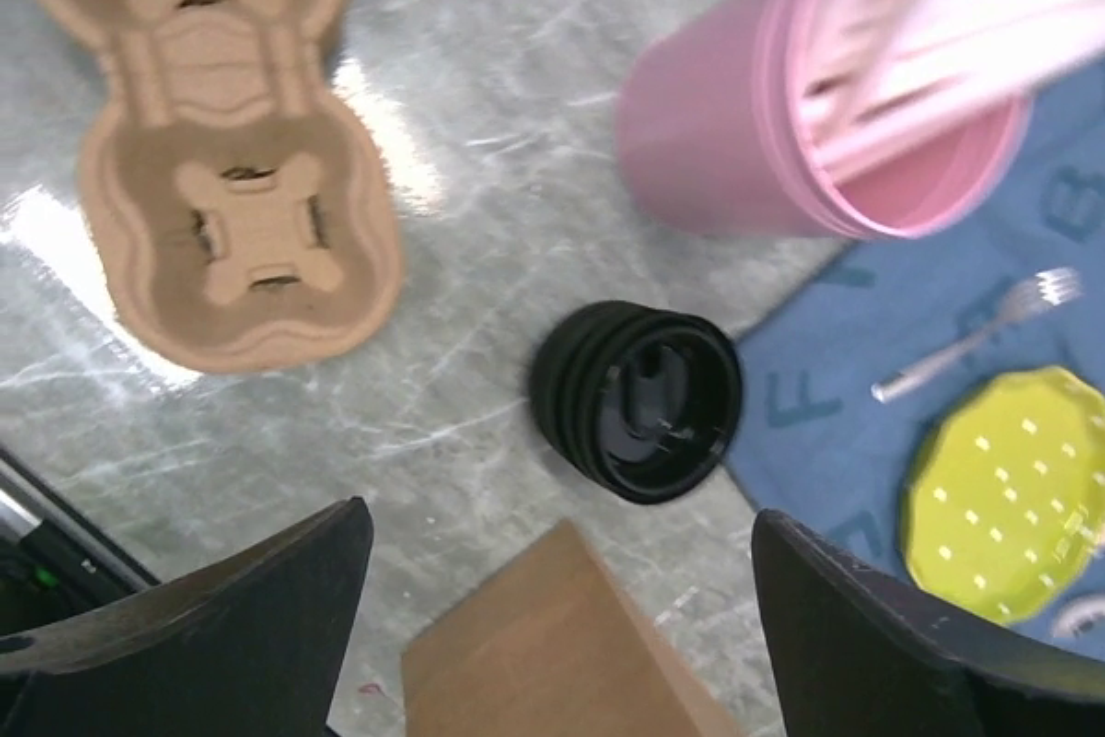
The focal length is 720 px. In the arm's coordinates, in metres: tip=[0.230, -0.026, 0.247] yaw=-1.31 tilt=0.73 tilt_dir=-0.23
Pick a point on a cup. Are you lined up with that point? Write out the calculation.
Cup: pixel (713, 137)
Going straight down, the gripper lands at: (397, 361)
Offset right in the image ≈ 0.114 m
Offset up in the image ≈ 0.099 m
Image right, in the arm's axes = (cos(yaw), sin(yaw)) = (cos(-1.31), sin(-1.31)) = (0.258, -0.966)
Image up, in the arm's axes = (-sin(yaw), cos(yaw)) = (0.966, 0.258)
Move = offset right * image right + offset up * image up = 0.114 * (0.258, -0.966) + 0.099 * (0.966, 0.258) = (0.125, -0.085) m
New position = tip + move = (0.230, -0.026) + (0.125, -0.085) = (0.355, -0.111) m
Length of the move = sqrt(0.125^2 + (-0.085)^2) = 0.151 m
Lined up (within 0.02 m)? 0.151 >= 0.02, so no
